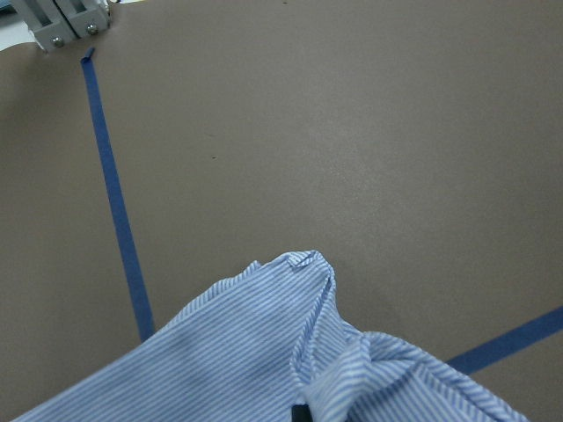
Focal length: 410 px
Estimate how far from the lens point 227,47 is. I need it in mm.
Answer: 350 millimetres
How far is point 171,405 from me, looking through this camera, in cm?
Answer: 20.3 centimetres
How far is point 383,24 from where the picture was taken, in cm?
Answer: 33.7 centimetres
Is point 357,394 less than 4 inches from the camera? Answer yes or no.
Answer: no
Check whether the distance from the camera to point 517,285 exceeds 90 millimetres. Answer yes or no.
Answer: yes
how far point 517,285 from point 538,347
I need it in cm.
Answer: 3.3 centimetres
